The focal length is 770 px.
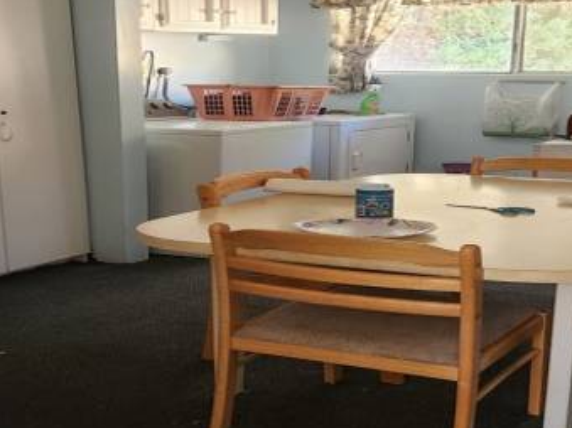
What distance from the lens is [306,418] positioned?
2329 millimetres

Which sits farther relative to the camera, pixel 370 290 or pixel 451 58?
pixel 451 58

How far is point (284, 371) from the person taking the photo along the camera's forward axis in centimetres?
266

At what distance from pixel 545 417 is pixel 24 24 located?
111 inches

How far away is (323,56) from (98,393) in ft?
12.3

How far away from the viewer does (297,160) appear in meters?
4.41

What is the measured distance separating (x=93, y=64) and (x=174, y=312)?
4.54 feet

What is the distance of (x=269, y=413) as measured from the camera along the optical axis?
92.9 inches

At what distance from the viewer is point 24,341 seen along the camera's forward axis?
2.98 m

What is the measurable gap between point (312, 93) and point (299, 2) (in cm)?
141

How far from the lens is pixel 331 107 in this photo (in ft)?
18.8

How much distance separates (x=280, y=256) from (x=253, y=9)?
324 cm

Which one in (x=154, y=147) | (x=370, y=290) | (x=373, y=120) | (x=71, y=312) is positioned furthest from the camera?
(x=373, y=120)

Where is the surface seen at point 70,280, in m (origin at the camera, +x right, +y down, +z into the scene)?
(-1.04, 0.31, 3.77)

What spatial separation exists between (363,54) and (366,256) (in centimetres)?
411

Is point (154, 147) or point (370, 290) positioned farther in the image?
point (154, 147)

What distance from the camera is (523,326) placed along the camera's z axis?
6.81ft

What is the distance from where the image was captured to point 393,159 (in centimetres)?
519

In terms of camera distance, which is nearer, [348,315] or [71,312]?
[348,315]

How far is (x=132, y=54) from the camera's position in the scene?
3871 mm

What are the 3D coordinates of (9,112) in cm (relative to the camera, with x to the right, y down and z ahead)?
(-130, -48, 359)

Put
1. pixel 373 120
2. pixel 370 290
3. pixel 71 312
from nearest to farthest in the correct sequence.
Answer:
pixel 370 290, pixel 71 312, pixel 373 120

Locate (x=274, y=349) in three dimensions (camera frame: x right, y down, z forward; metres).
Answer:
(-0.03, 0.33, 1.97)
